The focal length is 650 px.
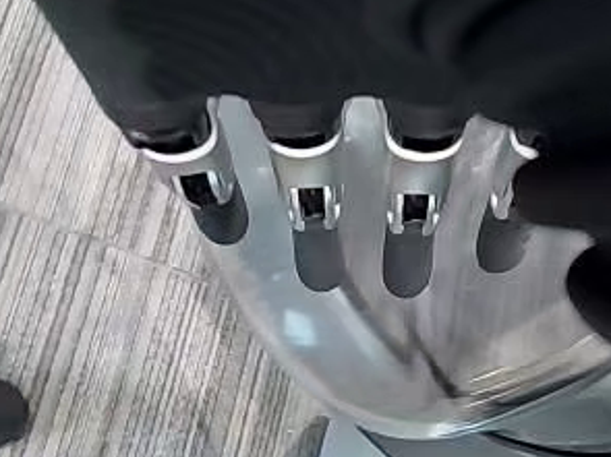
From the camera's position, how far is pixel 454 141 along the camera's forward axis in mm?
148

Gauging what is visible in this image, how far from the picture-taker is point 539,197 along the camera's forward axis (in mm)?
73

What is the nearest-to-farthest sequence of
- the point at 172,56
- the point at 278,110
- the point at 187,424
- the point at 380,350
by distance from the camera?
the point at 172,56
the point at 278,110
the point at 380,350
the point at 187,424

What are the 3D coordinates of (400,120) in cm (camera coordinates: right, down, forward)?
(1.7, -1.8, 11.8)

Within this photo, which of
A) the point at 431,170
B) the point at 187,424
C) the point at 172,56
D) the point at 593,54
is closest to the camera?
the point at 593,54

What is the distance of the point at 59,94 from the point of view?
636mm

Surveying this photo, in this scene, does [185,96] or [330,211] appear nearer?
[185,96]

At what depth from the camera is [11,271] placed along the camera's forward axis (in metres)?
0.588

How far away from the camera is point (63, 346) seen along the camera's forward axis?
586 millimetres

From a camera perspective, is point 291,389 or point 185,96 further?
point 291,389

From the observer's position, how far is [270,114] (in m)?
0.120

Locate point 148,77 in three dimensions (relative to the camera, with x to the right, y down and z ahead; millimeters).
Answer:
(-20, -19, 96)

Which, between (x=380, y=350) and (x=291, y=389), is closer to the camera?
(x=380, y=350)

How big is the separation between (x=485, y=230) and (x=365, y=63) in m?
0.119

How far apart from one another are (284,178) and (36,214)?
1.646ft

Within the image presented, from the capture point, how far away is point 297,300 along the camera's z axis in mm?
231

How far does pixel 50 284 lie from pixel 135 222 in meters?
0.092

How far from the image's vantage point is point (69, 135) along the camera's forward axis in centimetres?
63.1

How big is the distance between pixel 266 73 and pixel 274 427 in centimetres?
58.6

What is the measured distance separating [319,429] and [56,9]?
1.995ft

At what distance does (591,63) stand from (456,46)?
1.6 cm

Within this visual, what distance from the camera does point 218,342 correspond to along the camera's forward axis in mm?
633

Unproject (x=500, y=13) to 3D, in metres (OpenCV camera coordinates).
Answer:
(0.019, -0.020, 0.066)
